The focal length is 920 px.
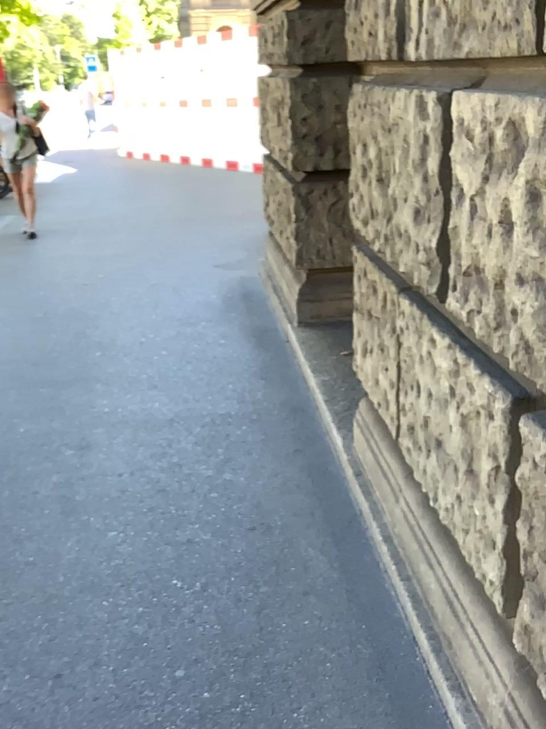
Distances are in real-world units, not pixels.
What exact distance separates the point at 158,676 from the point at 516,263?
1.35 metres

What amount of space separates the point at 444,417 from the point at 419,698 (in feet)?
2.08

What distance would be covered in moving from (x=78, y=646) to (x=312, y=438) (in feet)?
4.76

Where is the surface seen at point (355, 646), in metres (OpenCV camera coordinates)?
(0.20, 0.70, 2.26)

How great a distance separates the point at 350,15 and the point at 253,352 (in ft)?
7.38

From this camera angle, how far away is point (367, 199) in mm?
2635

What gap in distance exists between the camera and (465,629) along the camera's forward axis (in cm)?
199

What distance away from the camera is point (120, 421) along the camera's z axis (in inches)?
154

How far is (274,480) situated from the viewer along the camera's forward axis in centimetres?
322

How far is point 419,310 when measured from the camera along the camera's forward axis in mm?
2161

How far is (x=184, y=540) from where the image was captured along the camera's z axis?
286 centimetres

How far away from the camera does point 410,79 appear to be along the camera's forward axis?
7.01ft

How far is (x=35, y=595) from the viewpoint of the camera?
8.57 ft

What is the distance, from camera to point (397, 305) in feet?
7.83

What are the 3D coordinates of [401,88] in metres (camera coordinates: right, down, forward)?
(0.31, -0.67, 2.21)

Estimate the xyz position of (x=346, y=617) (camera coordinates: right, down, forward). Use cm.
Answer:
(19, 66, 239)
